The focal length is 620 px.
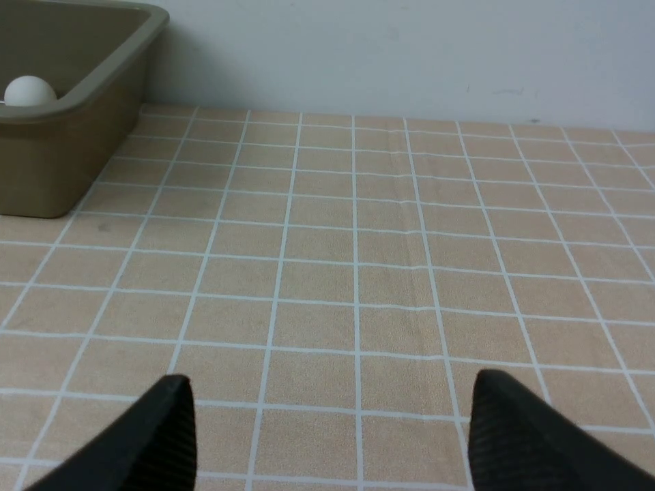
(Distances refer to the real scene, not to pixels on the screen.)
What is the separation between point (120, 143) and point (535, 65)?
1.191ft

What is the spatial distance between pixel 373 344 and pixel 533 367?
0.085 m

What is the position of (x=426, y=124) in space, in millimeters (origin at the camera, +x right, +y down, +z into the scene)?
(91, -111, 574)

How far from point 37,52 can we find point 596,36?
47.5 cm

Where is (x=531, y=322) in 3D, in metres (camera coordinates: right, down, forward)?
(0.118, 0.045, 0.362)

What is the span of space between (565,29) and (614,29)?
0.134ft

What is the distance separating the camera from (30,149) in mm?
365

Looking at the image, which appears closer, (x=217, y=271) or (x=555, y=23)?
(x=217, y=271)

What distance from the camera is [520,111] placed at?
58.1cm

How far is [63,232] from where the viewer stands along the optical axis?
404 millimetres

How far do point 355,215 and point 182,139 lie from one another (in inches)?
6.96

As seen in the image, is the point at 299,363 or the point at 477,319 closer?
the point at 299,363

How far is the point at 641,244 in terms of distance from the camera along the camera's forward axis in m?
0.434

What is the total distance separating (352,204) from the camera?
454 mm

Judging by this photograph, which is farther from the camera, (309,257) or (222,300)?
(309,257)

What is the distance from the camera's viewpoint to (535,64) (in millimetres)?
555

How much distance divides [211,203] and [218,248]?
2.17 inches

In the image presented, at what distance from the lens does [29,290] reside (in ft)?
1.166

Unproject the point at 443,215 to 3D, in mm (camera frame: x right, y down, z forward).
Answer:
(83, -22, 449)

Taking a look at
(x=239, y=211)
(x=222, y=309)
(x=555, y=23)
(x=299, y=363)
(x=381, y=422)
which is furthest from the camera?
(x=555, y=23)

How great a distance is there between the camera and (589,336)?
35.6 cm

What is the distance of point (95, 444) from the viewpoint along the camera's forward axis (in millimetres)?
88

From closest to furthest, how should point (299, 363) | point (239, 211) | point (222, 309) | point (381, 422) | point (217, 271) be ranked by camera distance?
point (381, 422) < point (299, 363) < point (222, 309) < point (217, 271) < point (239, 211)
